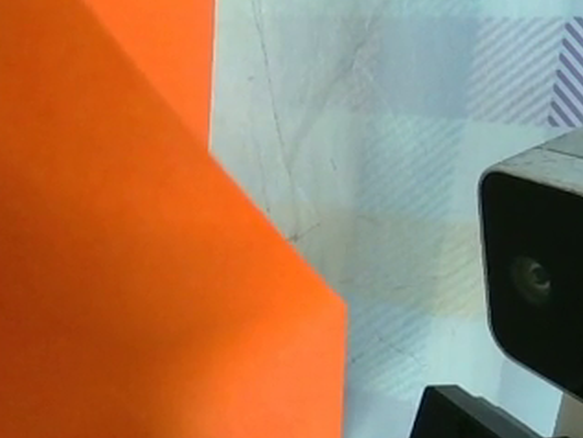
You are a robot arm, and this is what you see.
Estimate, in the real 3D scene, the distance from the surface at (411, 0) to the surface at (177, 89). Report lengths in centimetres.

approximately 12.4cm

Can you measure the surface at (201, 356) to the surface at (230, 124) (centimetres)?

approximately 4.6cm

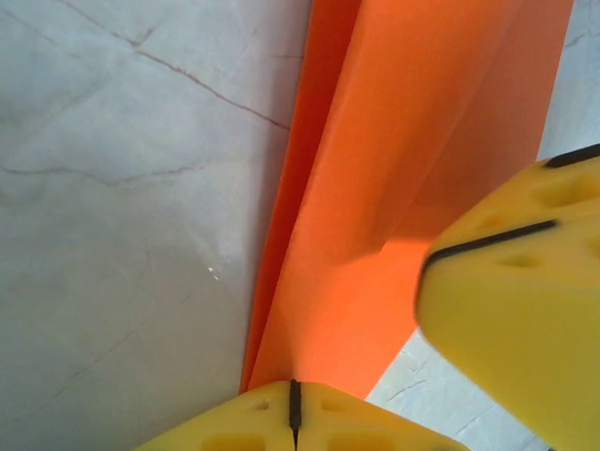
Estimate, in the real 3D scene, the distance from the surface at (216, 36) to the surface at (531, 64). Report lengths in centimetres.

approximately 10.1cm

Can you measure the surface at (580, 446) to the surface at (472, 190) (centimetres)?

approximately 7.2cm

